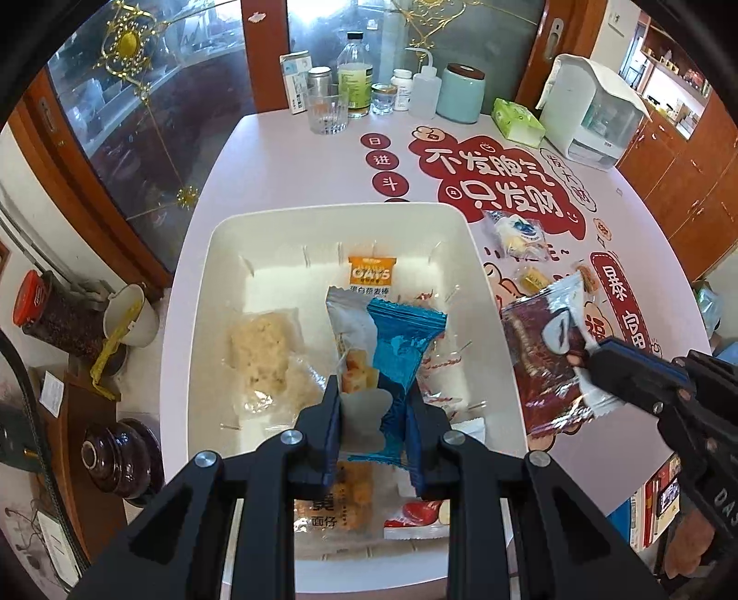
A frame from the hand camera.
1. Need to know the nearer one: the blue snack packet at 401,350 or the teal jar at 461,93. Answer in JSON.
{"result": "blue snack packet"}
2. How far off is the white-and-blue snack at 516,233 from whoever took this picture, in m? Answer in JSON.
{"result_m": 0.311}
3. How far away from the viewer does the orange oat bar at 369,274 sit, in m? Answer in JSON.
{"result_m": 0.290}
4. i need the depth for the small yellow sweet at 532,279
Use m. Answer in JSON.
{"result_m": 0.308}
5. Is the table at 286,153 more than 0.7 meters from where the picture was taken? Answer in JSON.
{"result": false}
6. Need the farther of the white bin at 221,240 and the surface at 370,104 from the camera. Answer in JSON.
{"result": "surface at 370,104"}
